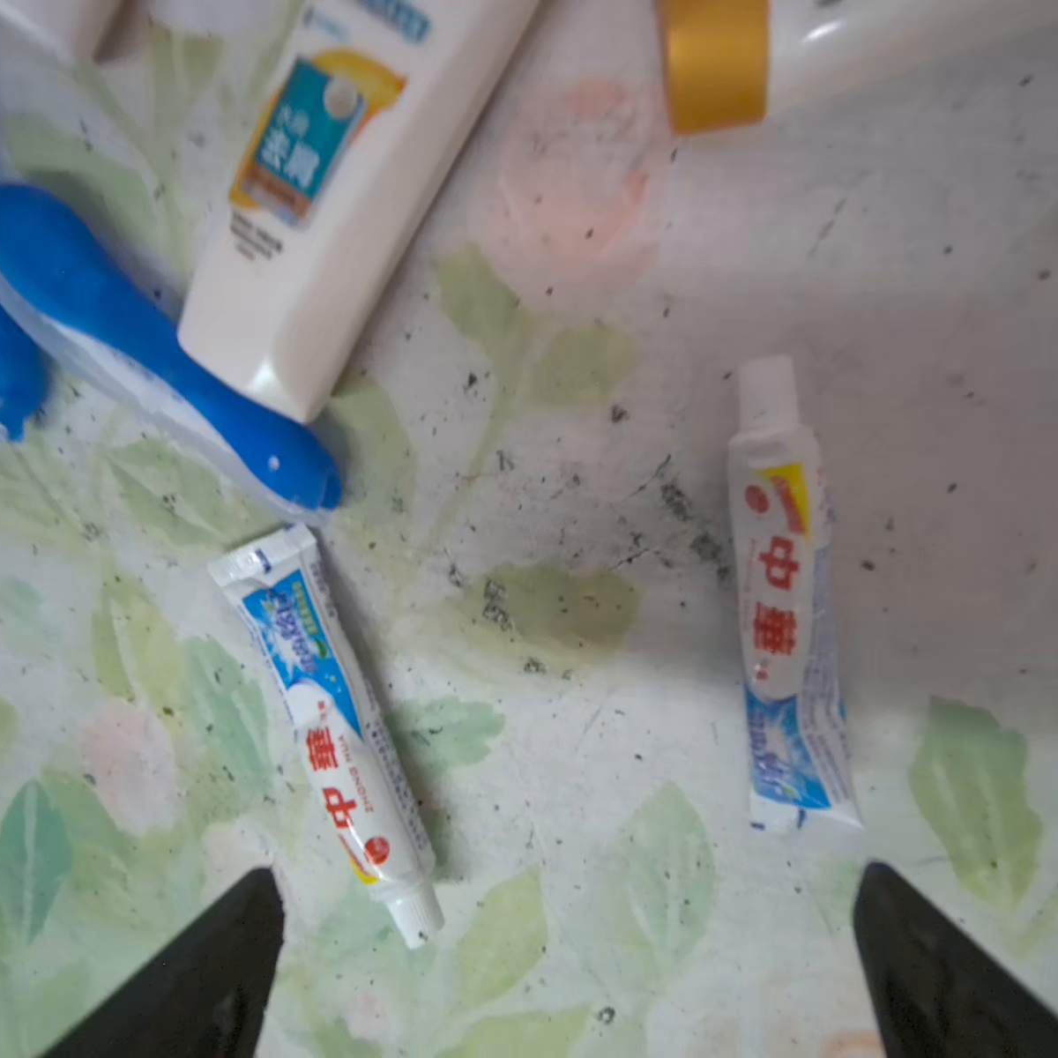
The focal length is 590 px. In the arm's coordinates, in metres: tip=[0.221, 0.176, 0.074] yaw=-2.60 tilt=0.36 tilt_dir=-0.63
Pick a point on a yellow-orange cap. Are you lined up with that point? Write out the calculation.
Yellow-orange cap: pixel (723, 90)
Spot straight below the gripper: (601, 727)
Offset right in the picture ≈ 0.024 m
Offset up in the picture ≈ 0.129 m
Picture right, in the arm's axes = (cos(yaw), sin(yaw)) = (cos(-2.60), sin(-2.60)) = (-0.857, -0.516)
Picture up, in the arm's axes = (-sin(yaw), cos(yaw)) = (0.516, -0.857)
Move = offset right × picture right + offset up × picture up = 0.024 × (-0.857, -0.516) + 0.129 × (0.516, -0.857) = (0.046, -0.123) m
Target = tip + move = (0.221, 0.176) + (0.046, -0.123) = (0.267, 0.053) m
Distance to move = √(0.046² + (-0.123)²) = 0.131 m
Lined up (within 0.02 m)? 0.131 ≥ 0.02, so no
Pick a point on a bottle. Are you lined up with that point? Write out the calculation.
Bottle: pixel (376, 104)
Spot straight below the gripper: (601, 727)
Offset right in the picture ≈ -0.042 m
Offset up in the picture ≈ 0.127 m
Picture right, in the arm's axes = (cos(yaw), sin(yaw)) = (cos(-2.60), sin(-2.60)) = (-0.857, -0.516)
Picture up, in the arm's axes = (-sin(yaw), cos(yaw)) = (0.516, -0.857)
Move = offset right × picture right + offset up × picture up = -0.042 × (-0.857, -0.516) + 0.127 × (0.516, -0.857) = (0.102, -0.087) m
Target = tip + move = (0.221, 0.176) + (0.102, -0.087) = (0.323, 0.089) m
Distance to move = √(0.102² + (-0.087)²) = 0.134 m
Lined up (within 0.02 m)? 0.134 ≥ 0.02, so no
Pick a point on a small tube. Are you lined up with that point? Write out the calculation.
Small tube: pixel (271, 578)
Spot straight below the gripper: (601, 727)
Offset right in the picture ≈ -0.086 m
Offset up in the picture ≈ 0.035 m
Picture right, in the arm's axes = (cos(yaw), sin(yaw)) = (cos(-2.60), sin(-2.60)) = (-0.857, -0.516)
Picture up, in the arm's axes = (-sin(yaw), cos(yaw)) = (0.516, -0.857)
Move = offset right × picture right + offset up × picture up = -0.086 × (-0.857, -0.516) + 0.035 × (0.516, -0.857) = (0.092, 0.014) m
Target = tip + move = (0.221, 0.176) + (0.092, 0.014) = (0.313, 0.190) m
Distance to move = √(0.092² + 0.014²) = 0.093 m
Lined up (within 0.02 m)? 0.093 ≥ 0.02, so no
